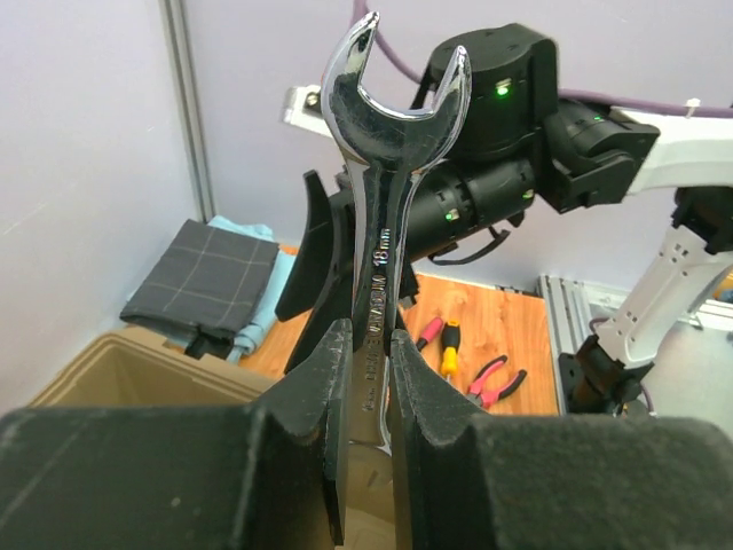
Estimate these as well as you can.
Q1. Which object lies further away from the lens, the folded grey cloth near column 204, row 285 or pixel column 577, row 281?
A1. It would be pixel column 577, row 281.

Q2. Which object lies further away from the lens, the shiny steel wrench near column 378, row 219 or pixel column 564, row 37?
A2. It would be pixel column 564, row 37.

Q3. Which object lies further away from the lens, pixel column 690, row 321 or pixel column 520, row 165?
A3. It would be pixel column 690, row 321.

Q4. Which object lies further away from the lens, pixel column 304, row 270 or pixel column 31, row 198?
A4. It would be pixel column 31, row 198.

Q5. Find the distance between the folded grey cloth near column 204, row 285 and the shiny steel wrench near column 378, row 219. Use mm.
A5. About 683 mm, straight-line.

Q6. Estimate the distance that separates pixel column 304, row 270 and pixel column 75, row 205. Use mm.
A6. Looks like 446 mm.

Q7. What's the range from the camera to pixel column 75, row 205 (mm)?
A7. About 609 mm.

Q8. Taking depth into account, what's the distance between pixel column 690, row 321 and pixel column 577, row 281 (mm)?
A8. That's roughly 220 mm.

